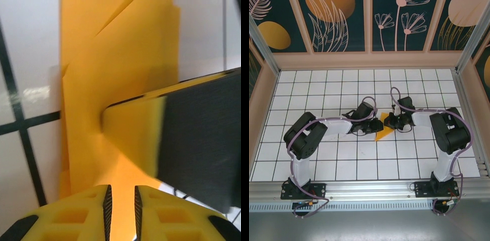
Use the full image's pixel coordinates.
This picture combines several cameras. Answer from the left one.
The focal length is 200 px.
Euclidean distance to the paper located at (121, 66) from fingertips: 70 mm
